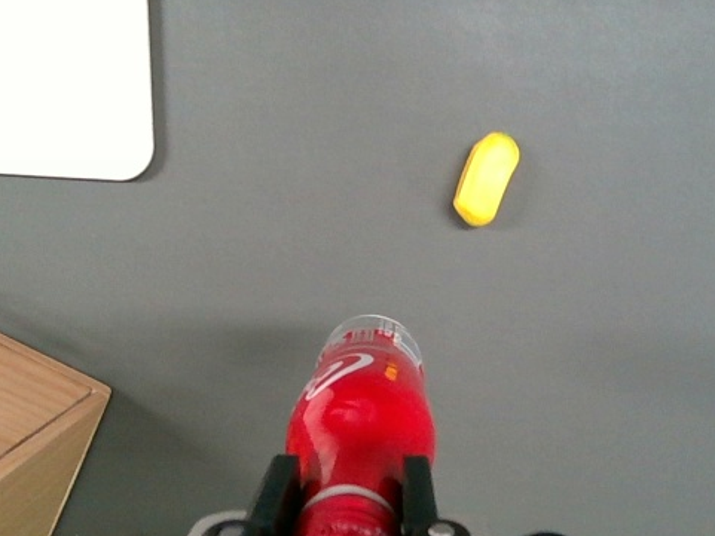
From the camera, how far is the surface at (43, 253) (cm)? Number only.
Answer: 58.0
Along the viewing direction, how far away is the surface at (452, 483) (cm)? Number only.
Answer: 60.0
Where in the image can you see the bottle? Answer "null" if you can't see it.
Answer: (357, 432)
